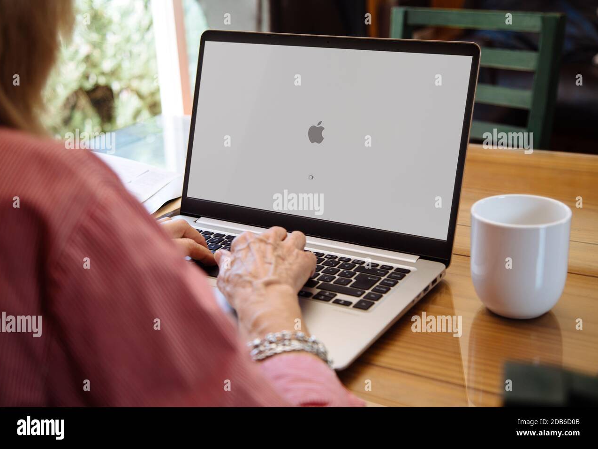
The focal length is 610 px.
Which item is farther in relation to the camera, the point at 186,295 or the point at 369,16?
the point at 369,16

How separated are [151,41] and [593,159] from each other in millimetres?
2759

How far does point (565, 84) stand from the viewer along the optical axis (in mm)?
3119

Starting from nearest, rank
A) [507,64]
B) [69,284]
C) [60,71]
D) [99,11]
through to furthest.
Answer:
[69,284] < [60,71] < [507,64] < [99,11]

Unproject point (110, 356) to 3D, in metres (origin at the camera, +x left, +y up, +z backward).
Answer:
(0.12, -0.09, -0.39)

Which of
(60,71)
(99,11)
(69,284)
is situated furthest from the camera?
(99,11)

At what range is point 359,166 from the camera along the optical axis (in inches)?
35.8

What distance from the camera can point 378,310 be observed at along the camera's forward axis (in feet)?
2.36

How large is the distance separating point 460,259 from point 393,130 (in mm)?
214

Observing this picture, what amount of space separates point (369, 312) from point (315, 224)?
0.25 metres

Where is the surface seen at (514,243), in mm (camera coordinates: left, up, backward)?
(-240, -22, -679)

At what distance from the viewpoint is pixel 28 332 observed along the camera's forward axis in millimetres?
384

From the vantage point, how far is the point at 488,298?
0.72 meters

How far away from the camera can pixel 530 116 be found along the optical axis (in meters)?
1.60

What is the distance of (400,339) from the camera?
0.70 metres

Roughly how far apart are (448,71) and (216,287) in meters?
0.44

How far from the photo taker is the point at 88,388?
0.40 meters

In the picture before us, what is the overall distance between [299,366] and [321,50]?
54cm

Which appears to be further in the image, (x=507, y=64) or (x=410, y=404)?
(x=507, y=64)

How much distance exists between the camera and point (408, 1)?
3.49 metres

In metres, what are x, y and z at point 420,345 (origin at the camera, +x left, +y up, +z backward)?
(-0.14, -0.14, -0.69)

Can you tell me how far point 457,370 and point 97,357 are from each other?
1.29 feet

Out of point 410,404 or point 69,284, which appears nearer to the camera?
point 69,284
